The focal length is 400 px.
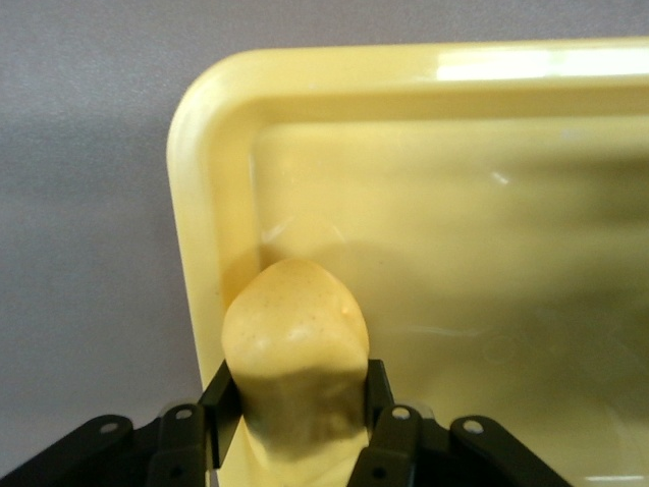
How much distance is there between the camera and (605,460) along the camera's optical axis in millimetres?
218

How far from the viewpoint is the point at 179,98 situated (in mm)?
169

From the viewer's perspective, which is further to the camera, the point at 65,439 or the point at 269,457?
the point at 269,457

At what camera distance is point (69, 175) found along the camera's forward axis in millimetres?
180

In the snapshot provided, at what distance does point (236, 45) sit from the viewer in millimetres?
161

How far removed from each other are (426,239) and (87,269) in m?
0.166

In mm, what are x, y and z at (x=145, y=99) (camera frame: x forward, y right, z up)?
(169, -77, 62)

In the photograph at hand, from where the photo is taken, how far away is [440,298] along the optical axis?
19.1cm

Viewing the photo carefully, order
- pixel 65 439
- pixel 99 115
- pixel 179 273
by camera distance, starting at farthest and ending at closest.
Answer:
pixel 179 273, pixel 99 115, pixel 65 439

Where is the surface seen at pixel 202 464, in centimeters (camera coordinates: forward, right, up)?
(8.7, -2.7, -4.9)

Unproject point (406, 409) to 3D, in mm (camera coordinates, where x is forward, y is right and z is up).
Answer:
(116, 24, -49)

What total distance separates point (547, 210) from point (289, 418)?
141 mm

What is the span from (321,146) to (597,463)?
0.232m

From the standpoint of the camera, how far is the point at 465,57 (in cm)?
13.5

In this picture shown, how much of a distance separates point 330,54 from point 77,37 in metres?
0.108

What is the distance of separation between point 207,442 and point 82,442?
0.103 ft

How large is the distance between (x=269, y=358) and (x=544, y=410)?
0.164 meters

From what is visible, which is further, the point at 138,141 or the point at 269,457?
the point at 138,141

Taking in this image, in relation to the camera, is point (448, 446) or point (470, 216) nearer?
point (448, 446)

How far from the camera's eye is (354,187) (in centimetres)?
17.5

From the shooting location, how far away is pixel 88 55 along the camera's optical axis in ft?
0.539

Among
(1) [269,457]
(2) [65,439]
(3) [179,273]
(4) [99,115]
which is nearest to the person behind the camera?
(2) [65,439]

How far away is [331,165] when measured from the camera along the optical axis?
0.173 metres
